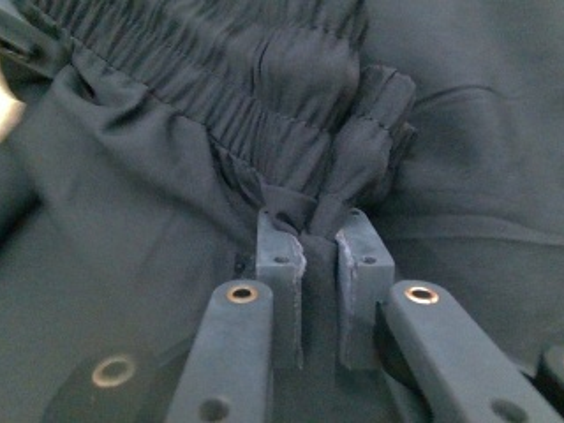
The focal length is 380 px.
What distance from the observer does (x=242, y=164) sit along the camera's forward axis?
0.463 feet

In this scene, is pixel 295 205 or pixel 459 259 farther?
pixel 459 259

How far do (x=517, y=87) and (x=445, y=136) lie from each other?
40 millimetres

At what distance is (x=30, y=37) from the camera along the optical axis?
161 millimetres

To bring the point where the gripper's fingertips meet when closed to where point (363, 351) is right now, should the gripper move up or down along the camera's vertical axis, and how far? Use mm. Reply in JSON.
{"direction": "down", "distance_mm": 24}

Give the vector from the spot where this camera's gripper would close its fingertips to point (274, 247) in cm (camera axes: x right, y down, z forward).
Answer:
(-0.8, 0.2, -2.4)

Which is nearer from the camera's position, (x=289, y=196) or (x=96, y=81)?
(x=289, y=196)

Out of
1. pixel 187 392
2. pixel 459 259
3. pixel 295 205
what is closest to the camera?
pixel 187 392

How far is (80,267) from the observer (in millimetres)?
164

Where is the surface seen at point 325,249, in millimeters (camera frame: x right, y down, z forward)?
(11, 10, 100)

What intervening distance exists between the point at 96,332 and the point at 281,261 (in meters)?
0.113

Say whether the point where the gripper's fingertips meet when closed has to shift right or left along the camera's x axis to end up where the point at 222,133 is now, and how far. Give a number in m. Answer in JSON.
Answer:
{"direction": "left", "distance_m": 0.029}

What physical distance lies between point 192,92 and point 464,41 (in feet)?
0.397

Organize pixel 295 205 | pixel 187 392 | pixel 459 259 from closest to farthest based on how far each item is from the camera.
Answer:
pixel 187 392, pixel 295 205, pixel 459 259

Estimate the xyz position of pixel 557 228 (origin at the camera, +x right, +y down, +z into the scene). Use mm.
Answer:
(109, 7, 153)

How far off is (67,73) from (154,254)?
3.66 inches

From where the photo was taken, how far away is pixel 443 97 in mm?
165

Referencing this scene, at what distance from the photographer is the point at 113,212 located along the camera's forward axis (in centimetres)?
15.6

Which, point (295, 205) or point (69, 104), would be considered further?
point (69, 104)

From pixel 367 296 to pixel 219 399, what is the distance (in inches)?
1.65

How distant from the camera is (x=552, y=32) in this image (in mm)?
169

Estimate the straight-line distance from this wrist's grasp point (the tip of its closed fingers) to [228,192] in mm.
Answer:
46

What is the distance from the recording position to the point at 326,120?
12.4 centimetres

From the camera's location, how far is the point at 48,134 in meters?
0.164

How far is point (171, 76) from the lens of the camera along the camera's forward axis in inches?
6.29

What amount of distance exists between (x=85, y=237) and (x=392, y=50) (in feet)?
0.510

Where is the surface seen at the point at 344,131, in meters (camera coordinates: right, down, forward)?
(0.020, -0.025, 0.122)
